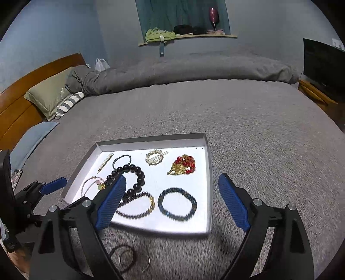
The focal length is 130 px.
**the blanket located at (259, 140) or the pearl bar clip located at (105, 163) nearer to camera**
the blanket

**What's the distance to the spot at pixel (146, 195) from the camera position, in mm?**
218 millimetres

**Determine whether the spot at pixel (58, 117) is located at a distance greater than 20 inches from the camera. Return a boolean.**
true

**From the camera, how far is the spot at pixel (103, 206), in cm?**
6.9 centimetres

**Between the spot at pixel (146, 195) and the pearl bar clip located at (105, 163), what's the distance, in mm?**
154 millimetres

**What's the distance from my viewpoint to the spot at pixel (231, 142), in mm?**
279 millimetres

